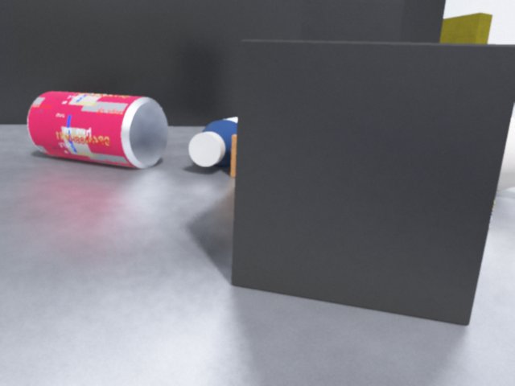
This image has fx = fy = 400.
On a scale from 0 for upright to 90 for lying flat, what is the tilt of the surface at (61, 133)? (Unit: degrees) 7 deg
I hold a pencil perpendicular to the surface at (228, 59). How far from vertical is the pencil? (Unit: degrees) 90 deg
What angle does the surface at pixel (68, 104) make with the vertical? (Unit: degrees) 45 deg
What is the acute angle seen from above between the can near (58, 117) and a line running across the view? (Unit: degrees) 22 deg
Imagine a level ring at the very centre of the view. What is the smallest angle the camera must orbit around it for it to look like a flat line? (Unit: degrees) 14 deg
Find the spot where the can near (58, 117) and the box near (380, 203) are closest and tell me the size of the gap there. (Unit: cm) 15.4 centimeters
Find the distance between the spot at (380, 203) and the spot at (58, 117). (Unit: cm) 33.1 centimeters
